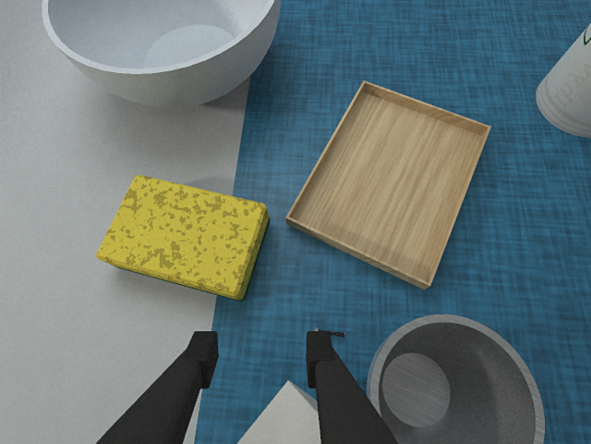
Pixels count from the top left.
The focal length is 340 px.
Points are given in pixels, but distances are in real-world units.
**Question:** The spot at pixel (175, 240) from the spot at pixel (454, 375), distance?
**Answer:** 182mm

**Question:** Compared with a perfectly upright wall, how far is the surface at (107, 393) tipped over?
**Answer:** 90°

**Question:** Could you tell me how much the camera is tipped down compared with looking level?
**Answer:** 68°

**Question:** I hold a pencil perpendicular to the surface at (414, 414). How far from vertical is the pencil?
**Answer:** 0°

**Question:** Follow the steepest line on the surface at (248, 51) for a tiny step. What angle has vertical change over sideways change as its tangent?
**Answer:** 85°

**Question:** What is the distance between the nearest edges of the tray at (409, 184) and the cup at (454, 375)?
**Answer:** 30mm

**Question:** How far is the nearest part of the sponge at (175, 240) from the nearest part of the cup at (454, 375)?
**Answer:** 82mm

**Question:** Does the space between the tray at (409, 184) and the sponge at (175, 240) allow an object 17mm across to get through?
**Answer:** No

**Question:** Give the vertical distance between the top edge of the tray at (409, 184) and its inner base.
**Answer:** 10mm

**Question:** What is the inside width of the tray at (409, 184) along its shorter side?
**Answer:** 97mm

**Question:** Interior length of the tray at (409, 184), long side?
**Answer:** 128mm

